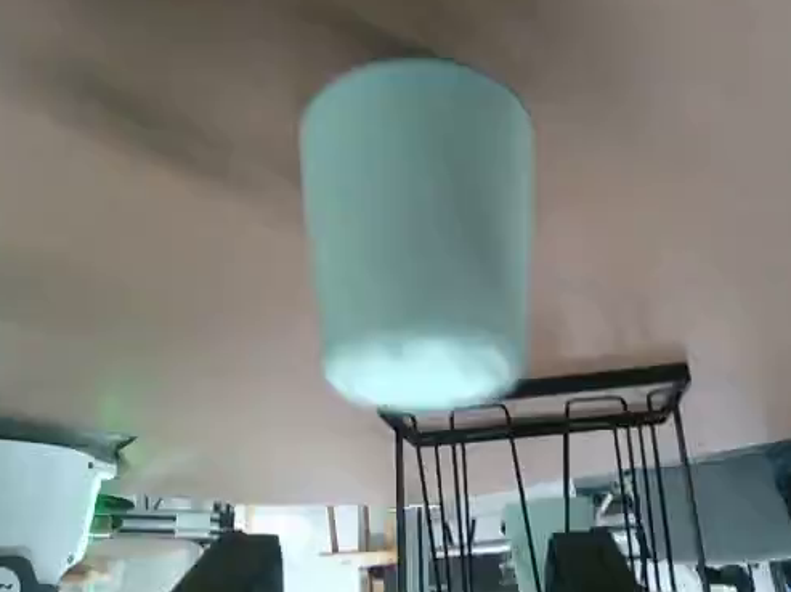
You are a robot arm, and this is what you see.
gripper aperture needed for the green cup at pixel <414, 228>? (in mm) 64 mm
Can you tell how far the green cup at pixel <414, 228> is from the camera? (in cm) 15.9 cm
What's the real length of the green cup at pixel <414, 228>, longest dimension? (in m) 0.098 m
